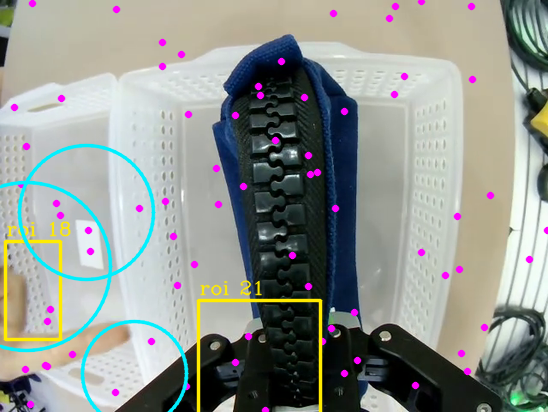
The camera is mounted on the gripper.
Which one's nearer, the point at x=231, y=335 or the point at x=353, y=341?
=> point at x=353, y=341
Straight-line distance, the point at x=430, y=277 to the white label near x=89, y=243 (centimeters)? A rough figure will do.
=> 31
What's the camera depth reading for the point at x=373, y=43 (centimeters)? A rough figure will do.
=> 21
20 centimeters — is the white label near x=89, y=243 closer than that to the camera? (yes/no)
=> no
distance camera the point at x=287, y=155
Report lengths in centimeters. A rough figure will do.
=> 7
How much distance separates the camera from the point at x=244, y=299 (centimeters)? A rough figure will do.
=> 27
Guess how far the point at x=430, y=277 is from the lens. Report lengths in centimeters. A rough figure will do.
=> 18
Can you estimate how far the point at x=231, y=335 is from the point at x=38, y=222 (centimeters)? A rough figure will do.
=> 26
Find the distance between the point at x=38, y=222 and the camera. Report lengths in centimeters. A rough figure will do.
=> 30
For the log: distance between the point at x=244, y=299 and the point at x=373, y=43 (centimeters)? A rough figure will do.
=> 24
